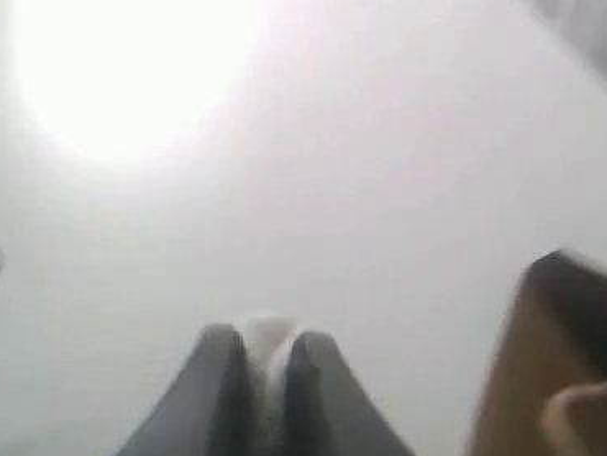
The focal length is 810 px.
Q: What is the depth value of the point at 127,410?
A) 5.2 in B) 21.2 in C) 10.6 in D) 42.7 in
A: B)
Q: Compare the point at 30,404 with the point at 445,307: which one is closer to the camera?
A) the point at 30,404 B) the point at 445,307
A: A)
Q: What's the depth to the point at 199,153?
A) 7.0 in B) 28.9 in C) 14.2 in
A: B)
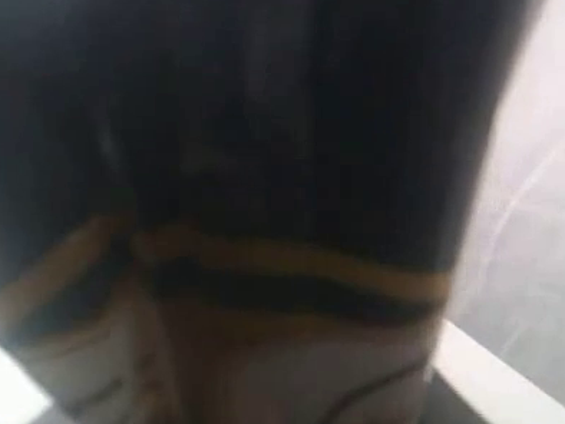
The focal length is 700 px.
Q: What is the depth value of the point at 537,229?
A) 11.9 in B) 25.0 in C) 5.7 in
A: B)
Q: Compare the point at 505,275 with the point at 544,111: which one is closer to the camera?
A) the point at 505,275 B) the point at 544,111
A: B)
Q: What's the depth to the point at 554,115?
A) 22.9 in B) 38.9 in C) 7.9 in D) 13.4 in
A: A)
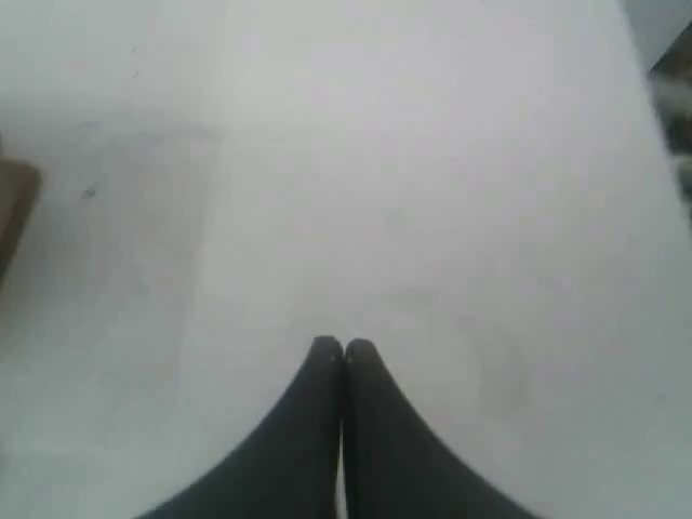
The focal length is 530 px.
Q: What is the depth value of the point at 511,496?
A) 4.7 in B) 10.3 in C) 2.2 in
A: B)
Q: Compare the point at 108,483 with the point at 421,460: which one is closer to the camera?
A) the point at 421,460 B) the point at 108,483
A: A)
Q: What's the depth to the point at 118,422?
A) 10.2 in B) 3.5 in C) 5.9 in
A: A)
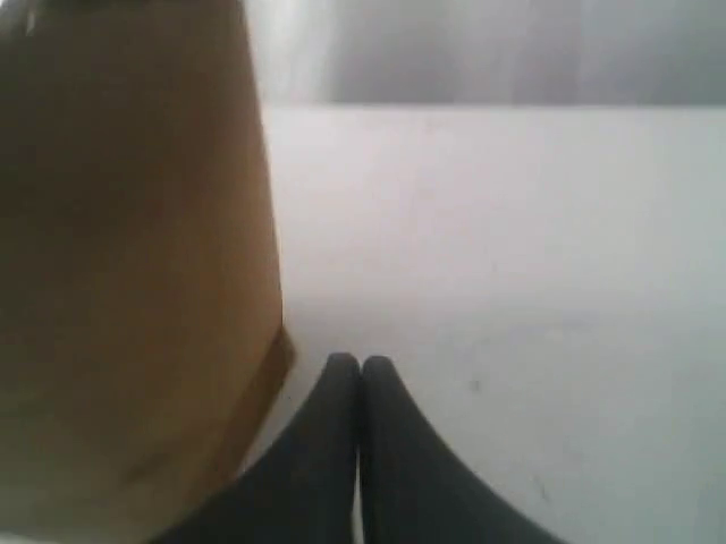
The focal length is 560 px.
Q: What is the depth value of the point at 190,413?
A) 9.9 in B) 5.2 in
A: A)
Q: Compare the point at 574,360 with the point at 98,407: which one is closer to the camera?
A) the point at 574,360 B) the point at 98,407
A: B)
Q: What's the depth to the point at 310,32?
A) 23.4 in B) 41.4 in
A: A)
